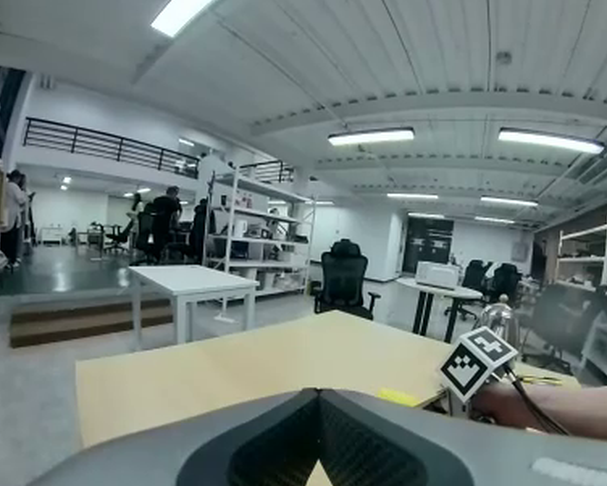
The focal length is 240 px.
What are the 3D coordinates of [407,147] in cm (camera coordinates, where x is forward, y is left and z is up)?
(381.8, -172.8, 163.7)

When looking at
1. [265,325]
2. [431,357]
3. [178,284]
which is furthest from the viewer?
[265,325]

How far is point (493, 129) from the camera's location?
102.16 inches

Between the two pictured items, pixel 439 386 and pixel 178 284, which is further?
pixel 178 284

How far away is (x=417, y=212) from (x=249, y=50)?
14.755 ft

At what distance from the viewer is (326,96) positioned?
2.778 m

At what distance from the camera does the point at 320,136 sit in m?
3.994

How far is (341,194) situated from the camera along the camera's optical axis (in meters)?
5.451

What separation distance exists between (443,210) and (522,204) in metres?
1.707

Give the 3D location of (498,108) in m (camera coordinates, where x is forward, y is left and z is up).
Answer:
(1.907, -1.917, 1.409)

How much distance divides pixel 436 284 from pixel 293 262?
2572 mm

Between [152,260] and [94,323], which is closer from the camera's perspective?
[94,323]

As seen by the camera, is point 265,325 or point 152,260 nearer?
point 265,325

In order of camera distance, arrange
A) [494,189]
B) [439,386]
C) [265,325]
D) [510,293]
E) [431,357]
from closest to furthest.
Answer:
[439,386]
[431,357]
[265,325]
[510,293]
[494,189]

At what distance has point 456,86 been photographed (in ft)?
6.756

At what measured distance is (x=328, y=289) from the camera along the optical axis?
2540 millimetres

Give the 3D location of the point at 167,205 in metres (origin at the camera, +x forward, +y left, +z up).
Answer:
(4.074, 2.437, 0.704)

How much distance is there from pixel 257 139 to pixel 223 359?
4.061 meters

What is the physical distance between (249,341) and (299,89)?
2962 mm

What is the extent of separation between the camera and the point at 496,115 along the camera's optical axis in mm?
2285

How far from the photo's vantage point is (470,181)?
447.9 centimetres

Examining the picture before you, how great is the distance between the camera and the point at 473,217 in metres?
4.633

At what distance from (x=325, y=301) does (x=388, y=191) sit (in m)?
3.528
